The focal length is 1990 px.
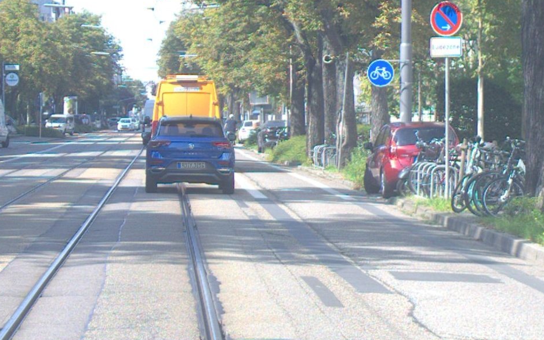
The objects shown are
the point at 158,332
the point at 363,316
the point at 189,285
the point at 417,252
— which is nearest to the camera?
the point at 158,332

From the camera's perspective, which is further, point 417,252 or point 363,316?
point 417,252

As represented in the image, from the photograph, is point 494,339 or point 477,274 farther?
point 477,274

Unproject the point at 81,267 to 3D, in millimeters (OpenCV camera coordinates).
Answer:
(-1956, 995, 20378)

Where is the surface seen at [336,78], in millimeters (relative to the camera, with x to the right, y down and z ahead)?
(2222, -3155, 69285)

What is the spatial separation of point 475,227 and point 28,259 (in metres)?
9.93

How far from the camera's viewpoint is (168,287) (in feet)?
58.7

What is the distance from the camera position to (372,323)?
1534 cm

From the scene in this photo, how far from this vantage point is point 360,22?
56897mm

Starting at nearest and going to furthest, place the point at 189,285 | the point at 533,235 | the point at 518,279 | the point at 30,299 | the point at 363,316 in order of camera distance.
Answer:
1. the point at 363,316
2. the point at 30,299
3. the point at 189,285
4. the point at 518,279
5. the point at 533,235

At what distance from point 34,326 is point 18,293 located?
239 centimetres

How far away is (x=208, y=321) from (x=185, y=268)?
527cm

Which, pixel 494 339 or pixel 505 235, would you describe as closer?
pixel 494 339

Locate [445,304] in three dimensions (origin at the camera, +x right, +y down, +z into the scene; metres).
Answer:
(1.48, 1.14, 17.04)

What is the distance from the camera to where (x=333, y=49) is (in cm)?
7043

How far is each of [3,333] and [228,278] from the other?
5.39 meters

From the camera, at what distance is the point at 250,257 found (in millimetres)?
21902

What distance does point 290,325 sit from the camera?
14981mm

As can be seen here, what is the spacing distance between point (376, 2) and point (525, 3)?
46.9 ft

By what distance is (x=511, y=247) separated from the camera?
26.0 m

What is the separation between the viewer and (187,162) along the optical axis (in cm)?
3857

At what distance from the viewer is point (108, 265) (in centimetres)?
2058

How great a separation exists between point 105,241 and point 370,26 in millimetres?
28024
